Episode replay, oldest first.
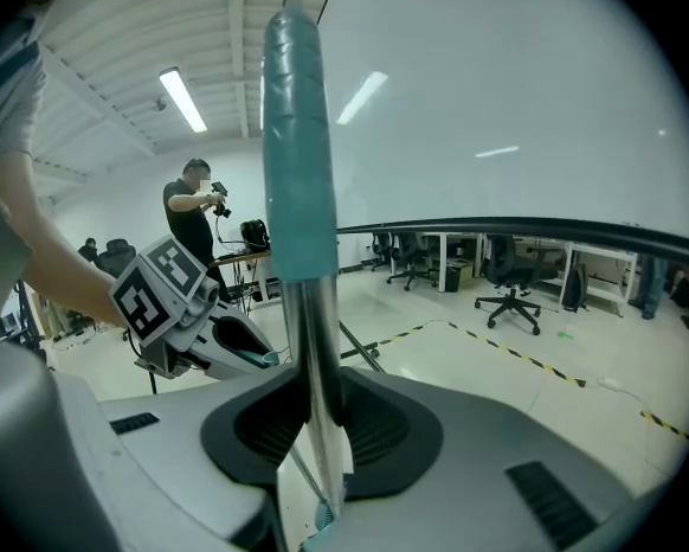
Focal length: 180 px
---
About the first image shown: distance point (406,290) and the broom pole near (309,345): about 2.299 meters
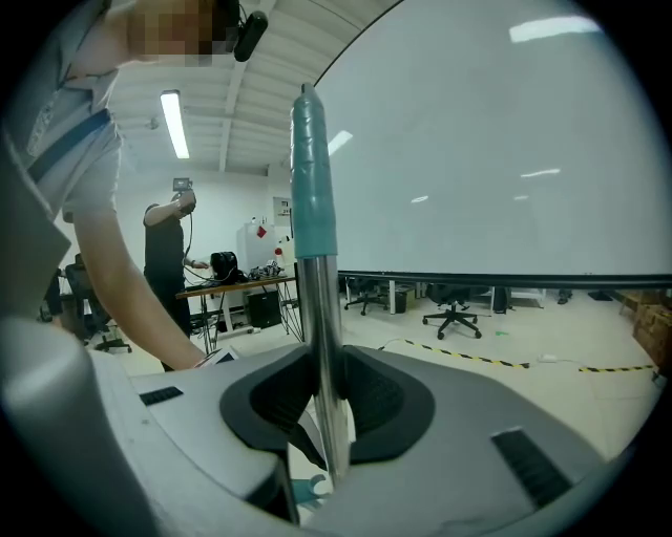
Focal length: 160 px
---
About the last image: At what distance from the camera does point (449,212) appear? about 0.234 meters
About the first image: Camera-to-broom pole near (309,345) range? about 0.073 meters
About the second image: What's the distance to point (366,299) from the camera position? about 2.419 meters
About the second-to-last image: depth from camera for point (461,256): about 2.917 meters
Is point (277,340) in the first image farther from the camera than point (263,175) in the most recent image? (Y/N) N
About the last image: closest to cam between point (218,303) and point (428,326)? point (428,326)
